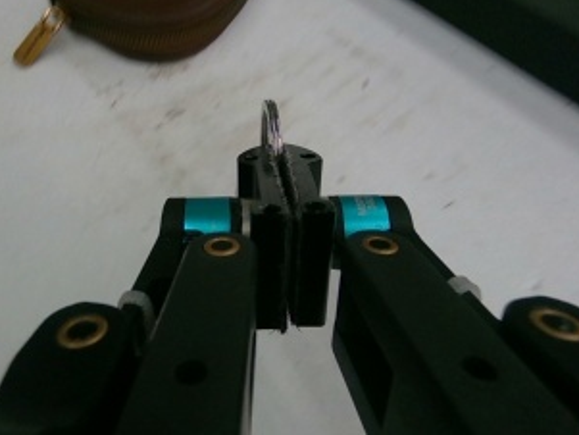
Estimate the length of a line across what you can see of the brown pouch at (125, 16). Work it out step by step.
Physical size ≈ 10.0 cm
Endpoints: (42, 19), (236, 13)
Size in pixels = sqrt((236 - 42)^2 + (19 - 13)^2) = 194 px
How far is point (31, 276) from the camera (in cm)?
15.8
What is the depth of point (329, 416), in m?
0.13
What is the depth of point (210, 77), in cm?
20.9
